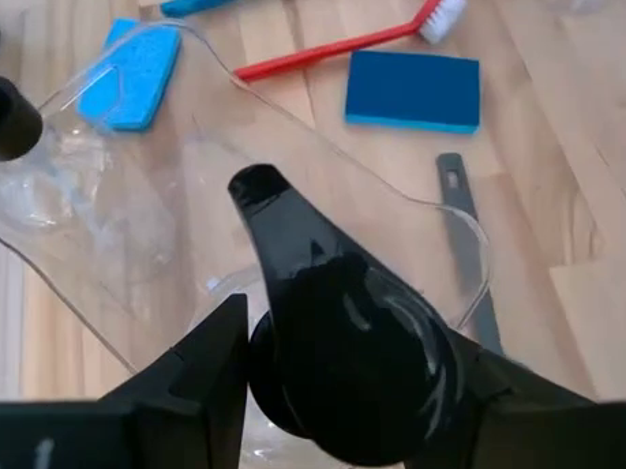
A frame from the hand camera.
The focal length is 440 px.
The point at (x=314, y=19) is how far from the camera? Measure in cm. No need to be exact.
~41 centimetres
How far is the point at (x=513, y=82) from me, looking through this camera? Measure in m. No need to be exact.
~0.38 metres
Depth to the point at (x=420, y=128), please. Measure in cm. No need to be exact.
~36 centimetres
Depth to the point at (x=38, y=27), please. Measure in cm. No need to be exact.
~41 centimetres
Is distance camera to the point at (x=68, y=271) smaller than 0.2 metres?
no
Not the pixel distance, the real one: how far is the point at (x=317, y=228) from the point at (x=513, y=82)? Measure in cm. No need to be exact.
~37 centimetres
